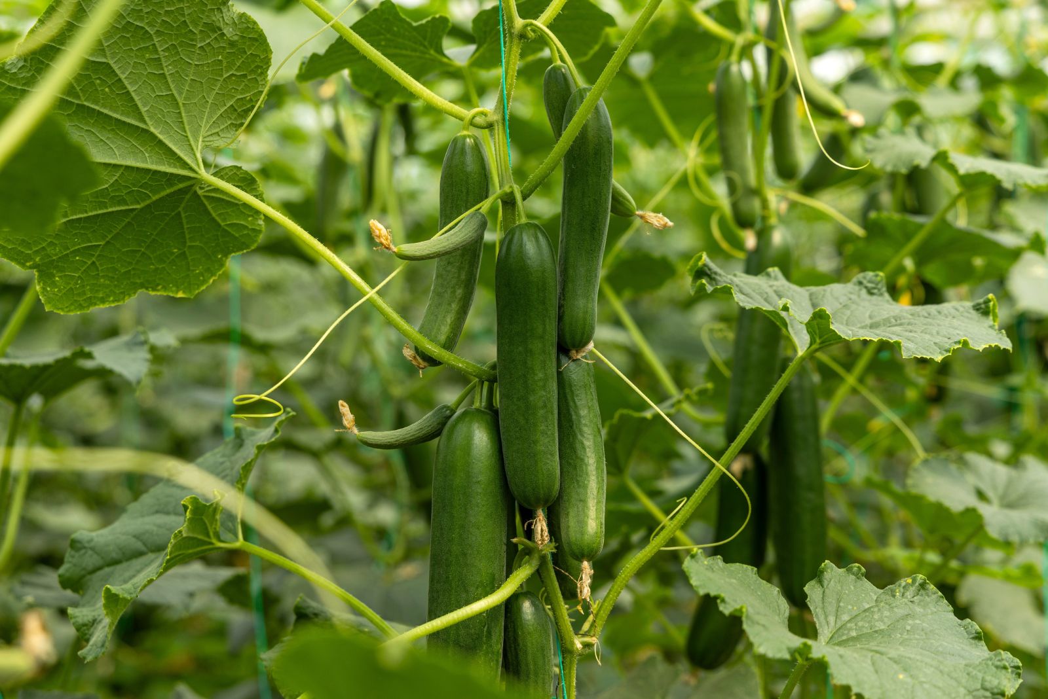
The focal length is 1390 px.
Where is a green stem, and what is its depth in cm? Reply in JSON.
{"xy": [354, 279], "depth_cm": 74.1}
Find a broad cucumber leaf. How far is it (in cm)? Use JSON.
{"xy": [855, 312], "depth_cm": 84.9}
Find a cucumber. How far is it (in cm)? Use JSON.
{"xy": [528, 362], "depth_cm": 71.1}
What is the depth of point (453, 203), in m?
0.760
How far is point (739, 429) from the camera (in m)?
0.967
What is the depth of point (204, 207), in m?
0.831
